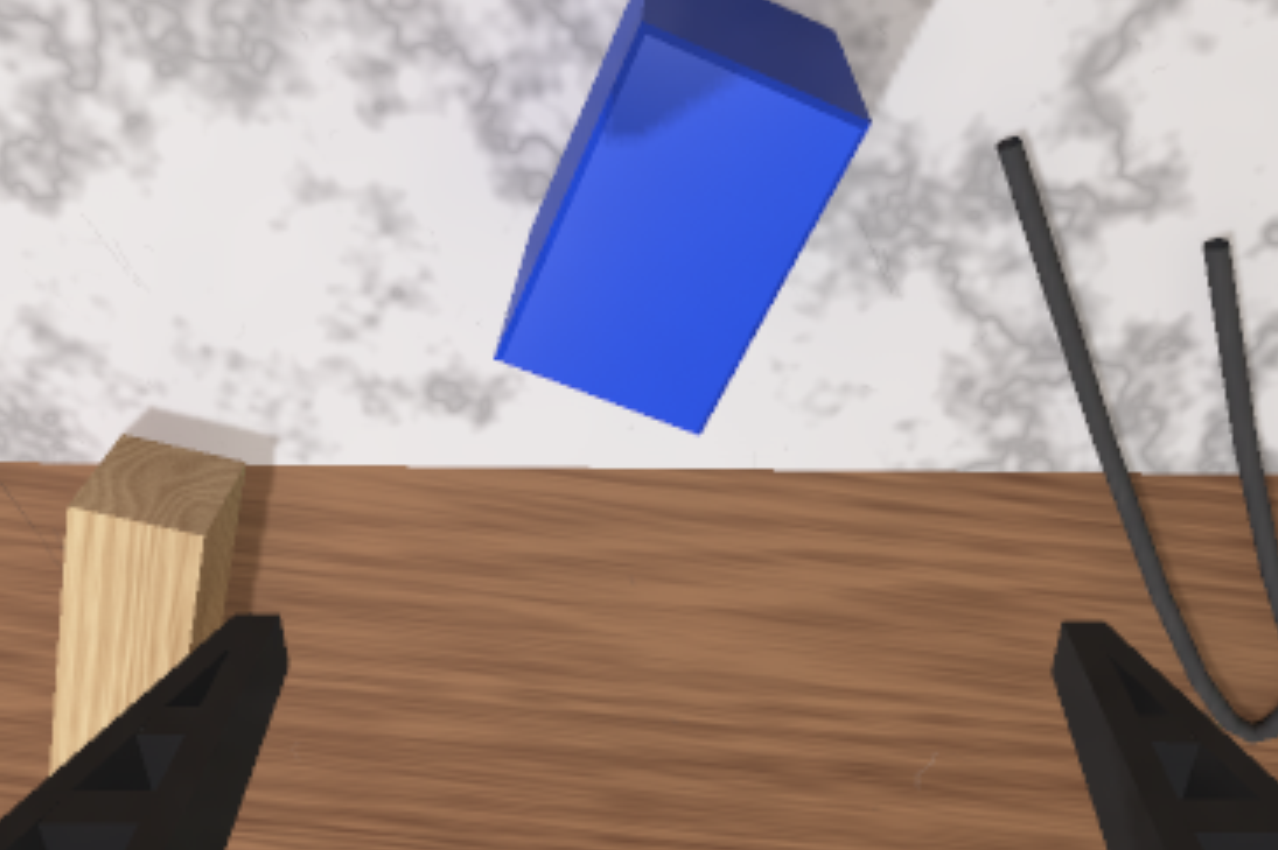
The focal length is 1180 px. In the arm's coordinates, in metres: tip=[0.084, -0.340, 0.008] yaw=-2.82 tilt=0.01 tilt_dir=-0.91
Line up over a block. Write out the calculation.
Block: pixel (684, 194)
Spot straight below the gripper: (678, 299)
Error right in the picture ≈ 0.000 m
Error up in the picture ≈ 0.020 m
Picture right, in the arm's axes = (cos(yaw), sin(yaw)) = (cos(-2.82), sin(-2.82)) = (-0.949, -0.316)
Picture up, in the arm's axes = (-sin(yaw), cos(yaw)) = (0.316, -0.949)
Move = error right × picture right + error up × picture up = 0.000 × (-0.949, -0.316) + 0.020 × (0.316, -0.949) = (0.006, -0.019) m
Goal = tip + move = (0.084, -0.340) + (0.006, -0.019) = (0.090, -0.359) m
Distance to move = √(0.006² + (-0.019)²) = 0.01992 m
Lined up before moving (within 0.02 m)? 0.01992 < 0.02, so yes
